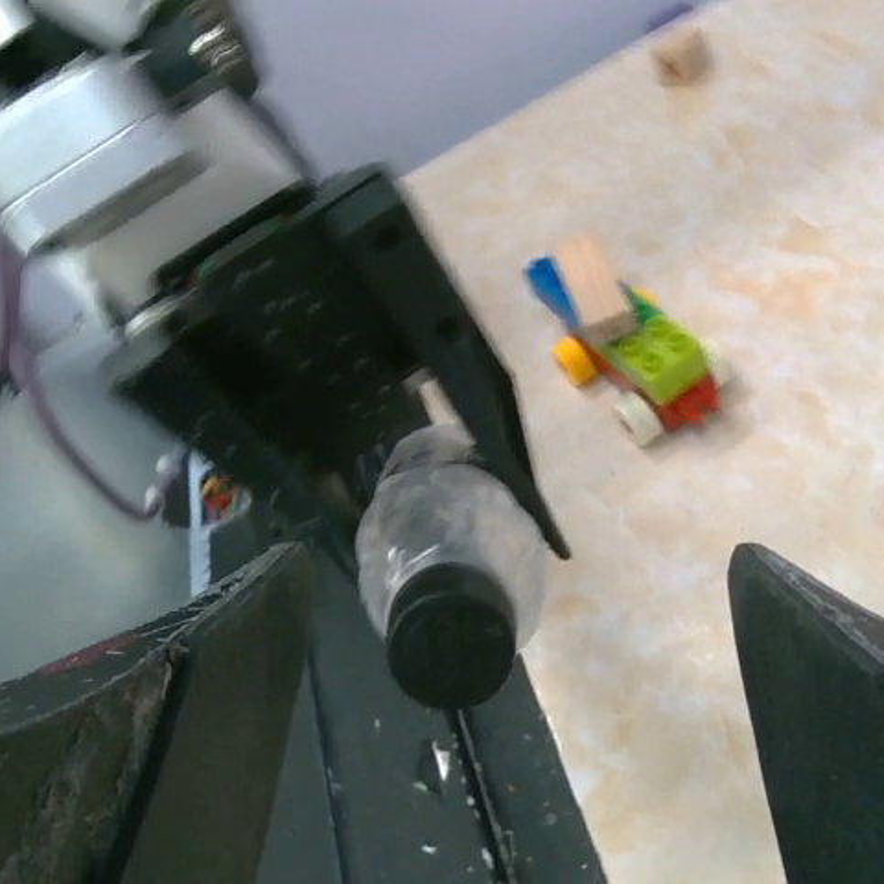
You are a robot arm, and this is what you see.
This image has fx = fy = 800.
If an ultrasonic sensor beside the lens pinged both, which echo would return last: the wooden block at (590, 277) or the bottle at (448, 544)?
The wooden block.

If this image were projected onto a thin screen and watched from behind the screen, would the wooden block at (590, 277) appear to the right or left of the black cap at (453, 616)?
Left.

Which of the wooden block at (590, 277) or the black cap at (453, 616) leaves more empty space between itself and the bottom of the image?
The wooden block.

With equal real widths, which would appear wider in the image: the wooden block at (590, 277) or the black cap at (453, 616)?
The black cap.

